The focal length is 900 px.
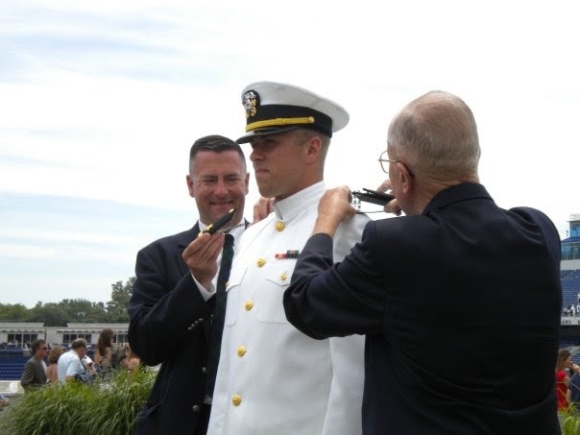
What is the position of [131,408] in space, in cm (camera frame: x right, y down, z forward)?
(-127, 153, 717)

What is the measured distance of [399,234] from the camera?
2.36 meters

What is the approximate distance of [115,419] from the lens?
279 inches

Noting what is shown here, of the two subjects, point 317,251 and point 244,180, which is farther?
point 244,180

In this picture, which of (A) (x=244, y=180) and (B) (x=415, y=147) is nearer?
(B) (x=415, y=147)

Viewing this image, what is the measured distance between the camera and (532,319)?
2.31m

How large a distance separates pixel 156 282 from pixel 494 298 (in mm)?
1932

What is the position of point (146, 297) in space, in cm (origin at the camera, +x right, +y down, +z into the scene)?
(-61, 34, 382)

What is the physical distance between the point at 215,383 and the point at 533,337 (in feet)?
4.54

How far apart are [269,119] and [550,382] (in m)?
1.38

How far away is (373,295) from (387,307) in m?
0.05

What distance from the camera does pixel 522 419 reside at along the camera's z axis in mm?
2262

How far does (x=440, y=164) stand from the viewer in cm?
242

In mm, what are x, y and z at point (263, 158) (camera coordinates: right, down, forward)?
(-94, -207, 3176)

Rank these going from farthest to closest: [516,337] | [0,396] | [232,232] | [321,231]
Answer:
[0,396] → [232,232] → [321,231] → [516,337]

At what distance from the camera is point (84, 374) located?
1161 centimetres

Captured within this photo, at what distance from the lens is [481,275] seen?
90.2 inches

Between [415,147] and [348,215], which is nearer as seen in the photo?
[415,147]

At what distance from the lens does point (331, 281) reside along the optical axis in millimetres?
2422

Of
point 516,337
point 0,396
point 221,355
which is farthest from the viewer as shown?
point 0,396

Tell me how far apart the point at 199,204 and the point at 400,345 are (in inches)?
68.2

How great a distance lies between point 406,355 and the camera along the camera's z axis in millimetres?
2338

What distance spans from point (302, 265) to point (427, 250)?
43cm
